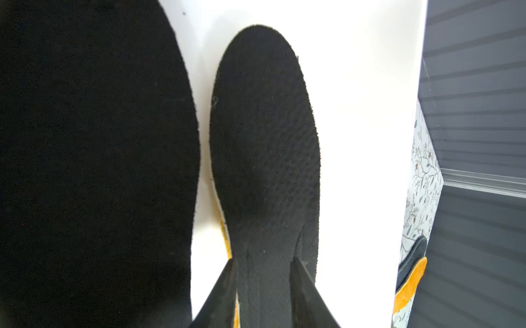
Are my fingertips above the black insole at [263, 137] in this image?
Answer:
No.
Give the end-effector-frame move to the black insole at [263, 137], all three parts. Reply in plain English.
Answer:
I'd say 0.001 m right, 0.053 m up and 0.038 m forward.
